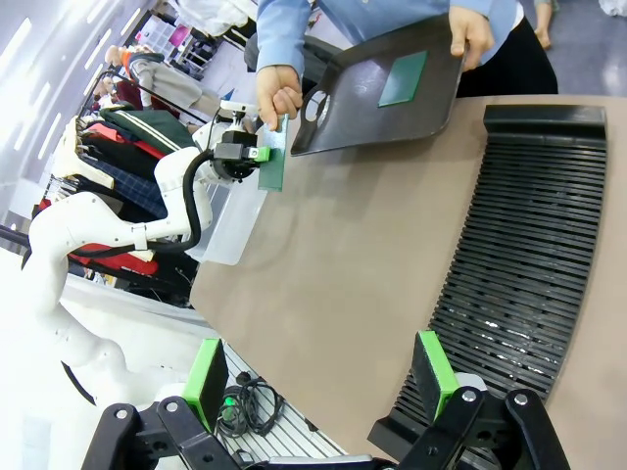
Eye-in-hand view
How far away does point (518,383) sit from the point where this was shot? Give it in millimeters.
321 mm from the camera.
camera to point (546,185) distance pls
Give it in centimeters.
About 36.9 cm from the camera.
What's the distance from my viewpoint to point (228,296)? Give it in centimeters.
Around 87.2 cm.
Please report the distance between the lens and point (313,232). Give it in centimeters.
Somewhere near 70.7 cm.
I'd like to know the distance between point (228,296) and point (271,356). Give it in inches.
Just about 10.0 in.
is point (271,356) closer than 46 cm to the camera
no
